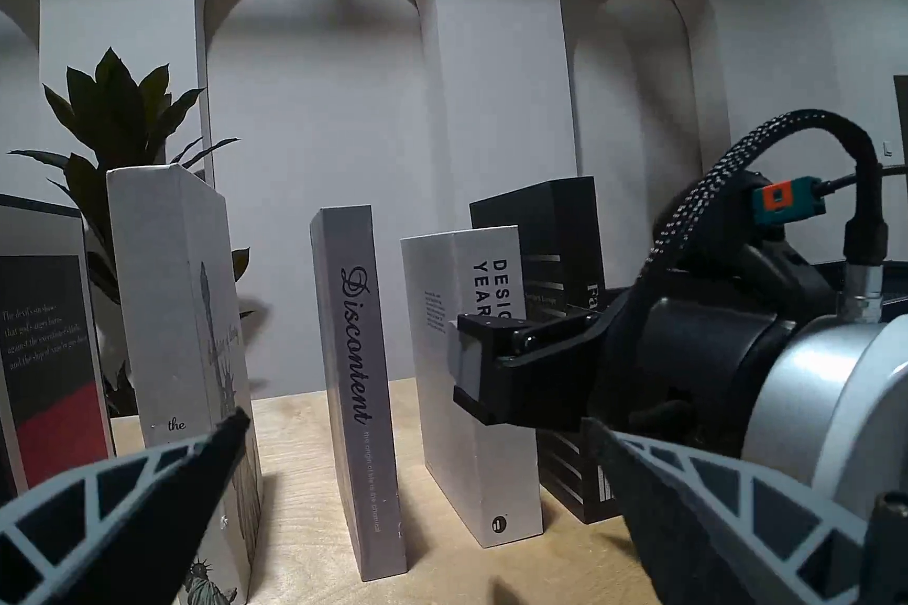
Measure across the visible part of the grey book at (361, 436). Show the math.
Actual span ≈ 23.8 cm
Opposite edges: (339, 207), (376, 578)
Span in the image = √((376 - 339)² + (578 - 207)²) = 373 px
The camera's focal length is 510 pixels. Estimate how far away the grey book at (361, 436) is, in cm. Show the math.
Distance from the camera = focal length × actual span / span in the image = 510 × 23.8 / 373 = 32.5 cm
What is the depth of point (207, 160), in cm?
160.0
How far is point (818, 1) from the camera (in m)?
2.196
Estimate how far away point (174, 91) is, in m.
1.485
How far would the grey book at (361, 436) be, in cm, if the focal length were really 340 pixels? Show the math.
Distance from the camera = focal length × actual span / span in the image = 340 × 23.8 / 373 = 21.7 cm
